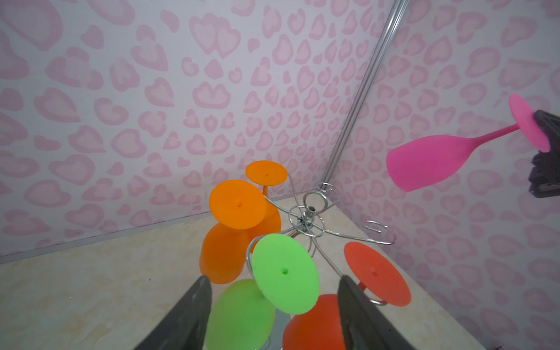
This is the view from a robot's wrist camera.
Q1. What's the camera depth reading for the spot at pixel (267, 89)?
[A] 0.959 meters
[B] 0.599 meters
[C] 1.535 meters
A1. [B] 0.599 meters

Q2. The spot at pixel (237, 315) is how far from the camera?
[A] 0.225 meters
[B] 0.136 meters
[C] 0.371 meters
A2. [A] 0.225 meters

Q3. Where along the depth axis is the spot at pixel (344, 281), counting from the camera?
[A] 0.714 meters
[B] 0.175 meters
[C] 0.087 meters
[D] 0.354 meters
A3. [C] 0.087 meters

